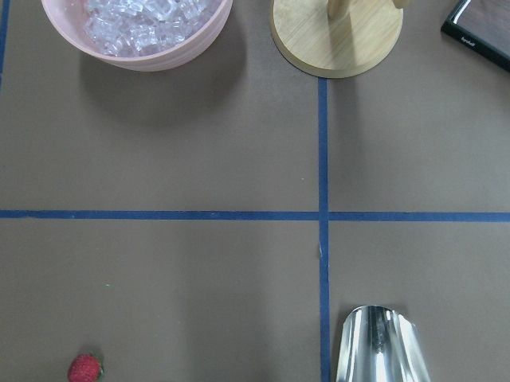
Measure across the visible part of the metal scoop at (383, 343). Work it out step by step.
True span ≈ 7.7 cm
Opposite edges: (340, 343), (419, 343)
Span in the image = 419 - 340 = 79 px
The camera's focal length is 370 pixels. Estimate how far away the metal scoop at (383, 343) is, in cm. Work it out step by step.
Distance from the camera = focal length × true span / span in the image = 370 × 7.7 / 79 = 36.1 cm
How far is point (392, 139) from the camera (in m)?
0.404
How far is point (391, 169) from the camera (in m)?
0.400
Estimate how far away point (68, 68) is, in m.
0.448
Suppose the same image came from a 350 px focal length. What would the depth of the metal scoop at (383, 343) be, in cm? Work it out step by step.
Distance from the camera = focal length × true span / span in the image = 350 × 7.7 / 79 = 34.1 cm
